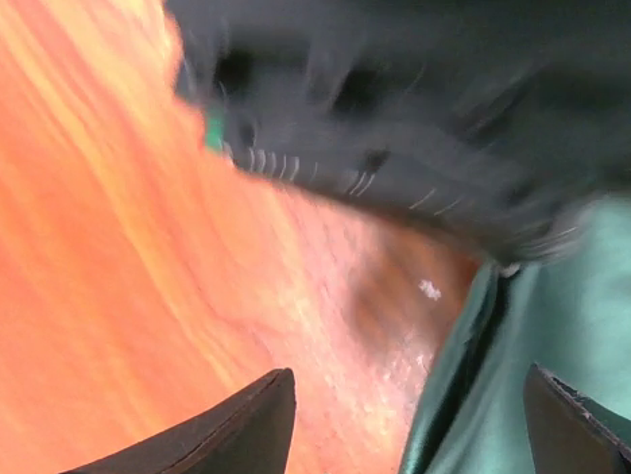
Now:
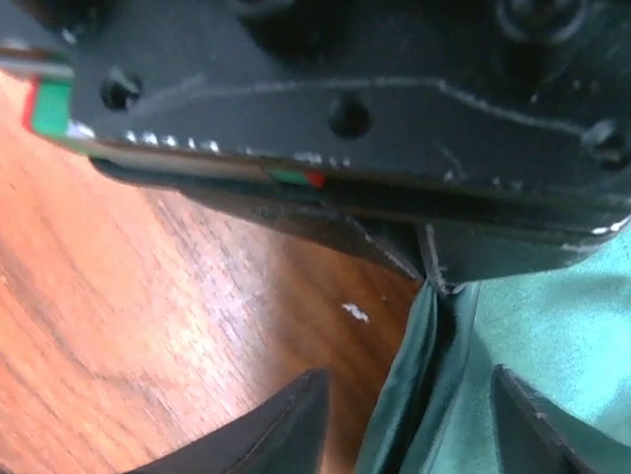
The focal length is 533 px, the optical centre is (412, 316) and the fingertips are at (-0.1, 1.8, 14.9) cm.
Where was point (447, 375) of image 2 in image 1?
[499, 344]
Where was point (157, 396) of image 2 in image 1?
[263, 341]
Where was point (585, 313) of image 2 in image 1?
out of view
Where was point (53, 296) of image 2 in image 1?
[198, 253]
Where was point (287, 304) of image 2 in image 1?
[373, 275]
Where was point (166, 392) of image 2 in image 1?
[271, 338]
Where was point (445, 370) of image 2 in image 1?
[498, 340]
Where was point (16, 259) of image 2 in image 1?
[175, 222]
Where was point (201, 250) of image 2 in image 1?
[309, 227]
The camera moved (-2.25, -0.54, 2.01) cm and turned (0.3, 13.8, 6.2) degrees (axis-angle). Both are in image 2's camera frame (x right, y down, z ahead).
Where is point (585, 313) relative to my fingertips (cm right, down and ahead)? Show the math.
Same point in image 1: out of view, so can't triangulate
Estimated depth ≈ 16.8 cm
Right of the camera = (x - centre x) · depth / focal length = (585 - 412) · 16.8 / 533 = 5.5 cm
Down from the camera = (y - centre y) · depth / focal length = (313 - 316) · 16.8 / 533 = -0.1 cm
Offset = (right, down, depth) - fingertips = (5.5, -0.1, 16.8) - (-0.1, 1.8, 14.9) = (5.6, -1.9, 1.9) cm
Between the fingers? no
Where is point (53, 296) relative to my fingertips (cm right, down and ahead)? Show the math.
Same point in image 1: (198, 253)
Lens distortion: too large to triangulate
Estimated depth ≈ 15.0 cm
Right of the camera ≈ -10.3 cm
Down from the camera ≈ -0.6 cm
Offset = (right, down, depth) - fingertips = (-10.3, -0.6, 15.0) - (-0.1, 1.8, 14.9) = (-10.2, -2.4, 0.1) cm
Between the fingers? no
